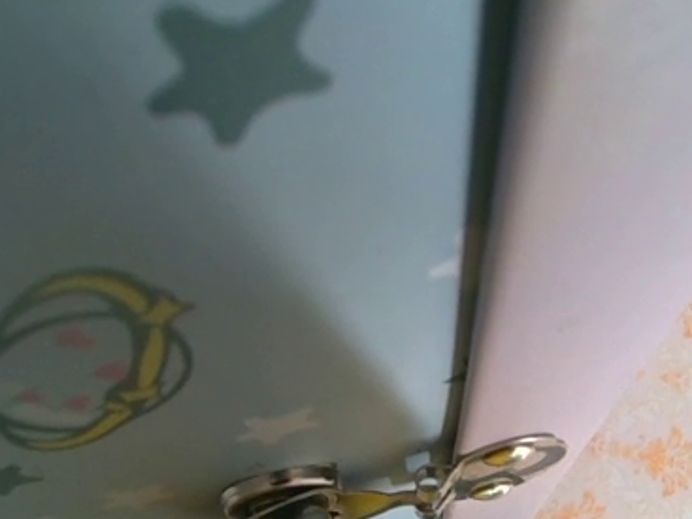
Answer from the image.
Please estimate how far pixel (272, 516) lies from pixel (411, 380). Report lengths in millimeters. Number only.
23

Give me the direct distance from pixel (234, 368) to pixel (327, 334). Report lengths in millimeters. Number only.
8

Estimate the distance from the camera to pixel (411, 380). Report lengths in millimeters. Number only.
69

Say the depth of pixel (272, 516). Report lengths in millimeters. Number only.
78

Give me the depth of pixel (232, 423). Report lengths in millimeters. Number only.
67

